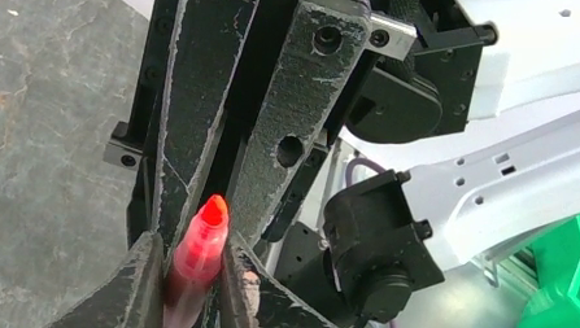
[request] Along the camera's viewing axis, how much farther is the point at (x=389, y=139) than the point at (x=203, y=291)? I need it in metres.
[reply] Around 0.156 metres deeper.
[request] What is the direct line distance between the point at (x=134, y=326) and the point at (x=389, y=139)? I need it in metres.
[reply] Best guess: 0.219 metres.
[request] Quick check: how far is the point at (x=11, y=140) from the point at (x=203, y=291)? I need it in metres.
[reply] That's roughly 0.349 metres.
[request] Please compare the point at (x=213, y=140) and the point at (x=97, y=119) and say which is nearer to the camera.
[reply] That's the point at (x=213, y=140).
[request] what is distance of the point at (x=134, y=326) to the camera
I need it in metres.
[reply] I'd say 0.083 metres.
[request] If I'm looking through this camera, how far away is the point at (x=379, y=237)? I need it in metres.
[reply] It's 0.400 metres away.
